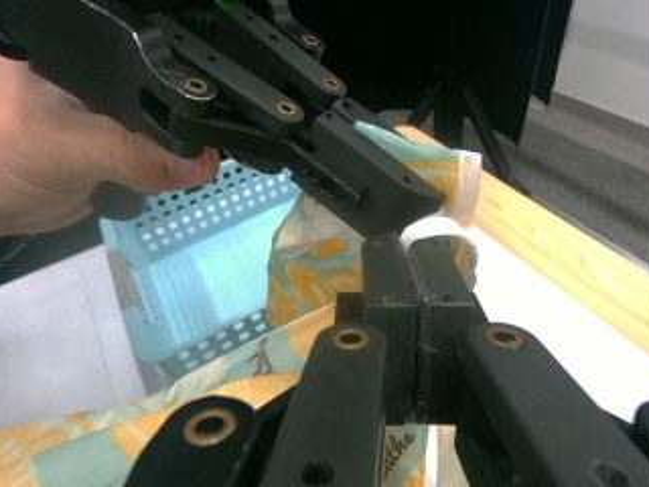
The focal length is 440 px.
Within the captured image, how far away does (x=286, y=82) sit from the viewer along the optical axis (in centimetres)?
14.2

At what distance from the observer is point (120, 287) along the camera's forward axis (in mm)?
384

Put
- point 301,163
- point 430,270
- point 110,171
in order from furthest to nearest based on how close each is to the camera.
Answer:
point 110,171 → point 301,163 → point 430,270

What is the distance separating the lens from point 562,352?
349 mm

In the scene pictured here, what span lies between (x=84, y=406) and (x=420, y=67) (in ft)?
4.778

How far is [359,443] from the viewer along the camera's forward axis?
0.049m

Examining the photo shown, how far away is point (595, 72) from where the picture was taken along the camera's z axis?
1555 mm

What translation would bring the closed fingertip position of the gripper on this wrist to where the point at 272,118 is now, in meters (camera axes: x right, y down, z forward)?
(-0.031, -0.039, 0.004)

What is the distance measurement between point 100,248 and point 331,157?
1.711 ft

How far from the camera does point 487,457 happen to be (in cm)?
6.5

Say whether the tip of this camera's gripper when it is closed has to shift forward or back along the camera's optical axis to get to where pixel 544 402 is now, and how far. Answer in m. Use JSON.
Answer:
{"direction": "back", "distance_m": 0.058}

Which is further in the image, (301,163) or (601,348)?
(601,348)

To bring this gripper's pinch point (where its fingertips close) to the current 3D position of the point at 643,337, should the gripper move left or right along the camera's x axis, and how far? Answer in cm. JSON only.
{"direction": "right", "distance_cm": 27.0}

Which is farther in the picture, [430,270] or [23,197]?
[23,197]

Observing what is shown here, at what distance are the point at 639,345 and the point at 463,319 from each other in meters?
0.394

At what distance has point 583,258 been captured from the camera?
0.448m

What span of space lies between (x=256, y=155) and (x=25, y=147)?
8.0cm

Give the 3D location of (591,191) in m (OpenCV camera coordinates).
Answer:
(0.894, -0.174, 1.402)

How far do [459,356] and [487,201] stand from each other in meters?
0.500

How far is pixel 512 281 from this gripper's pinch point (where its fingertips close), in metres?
0.352

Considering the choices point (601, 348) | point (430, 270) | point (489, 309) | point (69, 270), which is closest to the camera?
point (430, 270)

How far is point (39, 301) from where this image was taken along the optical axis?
50.7 centimetres

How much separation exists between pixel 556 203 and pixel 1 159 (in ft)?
4.985

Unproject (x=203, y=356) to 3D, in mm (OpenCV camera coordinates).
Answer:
(-92, 87, 348)

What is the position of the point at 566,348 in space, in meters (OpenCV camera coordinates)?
(0.202, 0.087, 0.351)

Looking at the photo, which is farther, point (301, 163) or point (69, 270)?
point (69, 270)

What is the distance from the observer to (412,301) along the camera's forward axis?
0.078m
